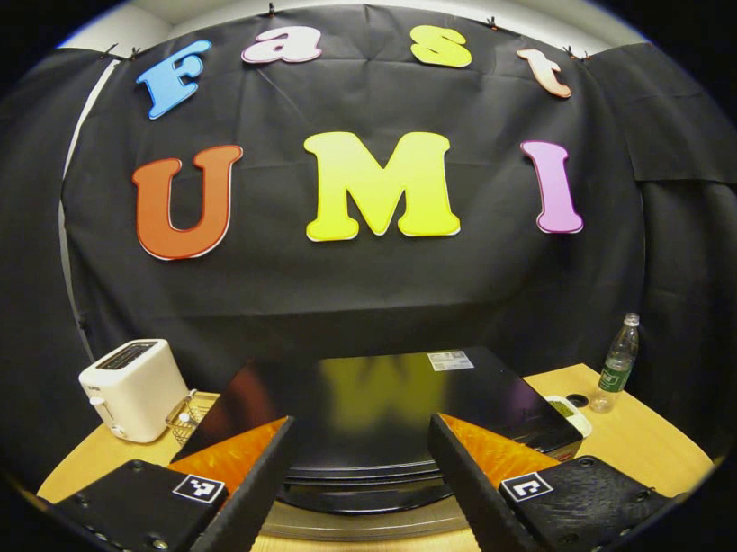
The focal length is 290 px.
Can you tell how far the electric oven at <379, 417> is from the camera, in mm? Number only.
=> 202
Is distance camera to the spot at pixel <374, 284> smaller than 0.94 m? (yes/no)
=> Yes.
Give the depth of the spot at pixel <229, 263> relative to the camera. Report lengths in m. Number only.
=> 0.542
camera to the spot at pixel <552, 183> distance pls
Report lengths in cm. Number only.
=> 58.5
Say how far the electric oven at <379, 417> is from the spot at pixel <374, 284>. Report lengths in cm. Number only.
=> 38.5
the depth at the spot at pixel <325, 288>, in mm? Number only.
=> 564
